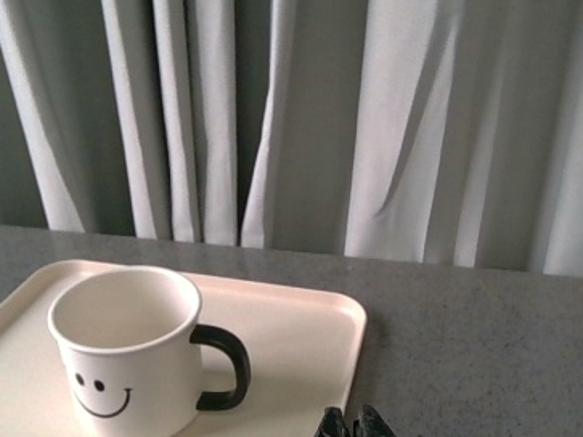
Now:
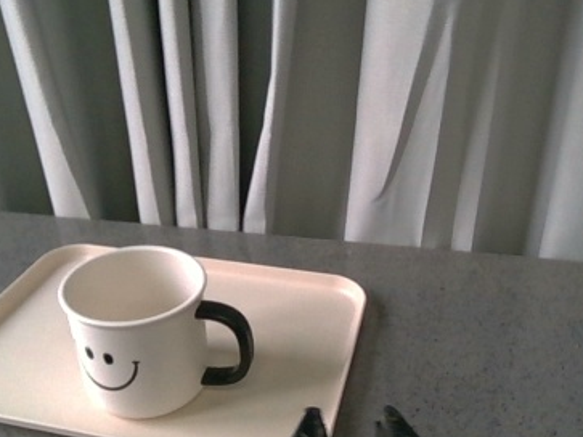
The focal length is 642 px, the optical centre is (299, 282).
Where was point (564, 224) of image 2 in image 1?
[569, 239]
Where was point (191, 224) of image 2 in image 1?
[188, 238]
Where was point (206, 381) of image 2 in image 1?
[201, 406]
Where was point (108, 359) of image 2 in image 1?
[99, 386]
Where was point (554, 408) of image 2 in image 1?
[561, 435]
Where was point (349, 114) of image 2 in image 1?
[349, 127]
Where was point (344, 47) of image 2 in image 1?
[344, 59]
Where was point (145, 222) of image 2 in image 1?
[141, 236]
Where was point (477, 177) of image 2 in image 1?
[481, 192]
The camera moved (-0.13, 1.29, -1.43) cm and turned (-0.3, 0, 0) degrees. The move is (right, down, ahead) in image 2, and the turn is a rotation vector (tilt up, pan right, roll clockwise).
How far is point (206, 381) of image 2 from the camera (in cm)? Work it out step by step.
Same point in image 1: (201, 406)
Lens distortion: small
Corrected for the turn = (201, 406) rotated by (0.3, 0, 0) degrees = (201, 403)
Parallax in y = 403 - 381 = 22 px
Pixels from centre = 403 - 282 = 121 px
Depth = (focal length × move down - pixels from centre × move ahead) / parallax = (642 × 1.29 - 121 × (-1.43)) / 22 = (828.18 - (-173.03)) / 22 = 1001.21 / 22 = 45.5 cm
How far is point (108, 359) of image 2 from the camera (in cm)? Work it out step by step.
Same point in image 1: (99, 386)
Lens distortion: small
Corrected for the turn = (99, 386) rotated by (0.3, 0, 0) degrees = (99, 383)
Parallax in y = 383 - 359 = 24 px
Pixels from centre = 383 - 282 = 101 px
Depth = (focal length × move down - pixels from centre × move ahead) / parallax = (642 × 1.29 - 101 × (-1.43)) / 24 = (828.18 - (-144.43)) / 24 = 972.61 / 24 = 40.5 cm
